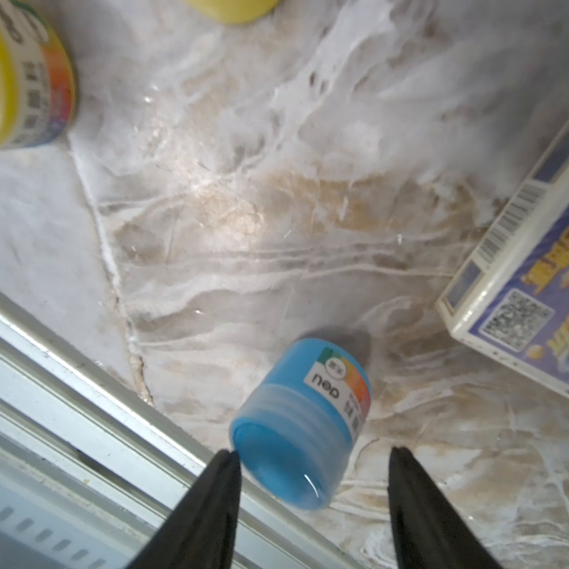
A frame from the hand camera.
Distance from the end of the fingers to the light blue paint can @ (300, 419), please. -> 0.016 metres
